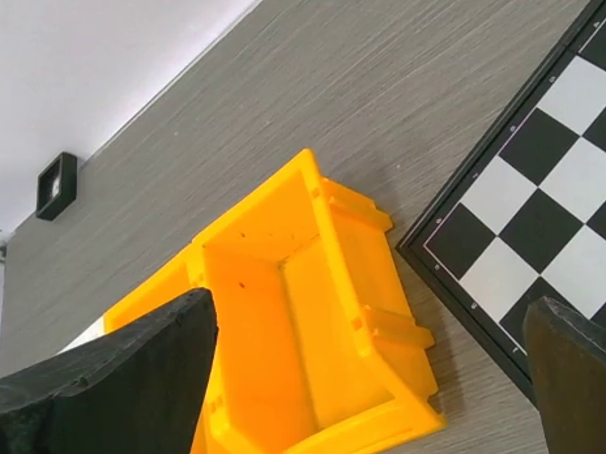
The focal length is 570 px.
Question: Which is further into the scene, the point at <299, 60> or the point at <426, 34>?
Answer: the point at <299, 60>

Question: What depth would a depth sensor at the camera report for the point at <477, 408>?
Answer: 31.4 cm

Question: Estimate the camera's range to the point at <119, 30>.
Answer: 62.2 cm

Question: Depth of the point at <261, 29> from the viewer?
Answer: 57.9 cm

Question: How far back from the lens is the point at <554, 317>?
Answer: 11.9 cm

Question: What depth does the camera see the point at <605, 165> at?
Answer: 27.7 cm

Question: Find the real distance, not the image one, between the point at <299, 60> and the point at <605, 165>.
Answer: 31.4 cm

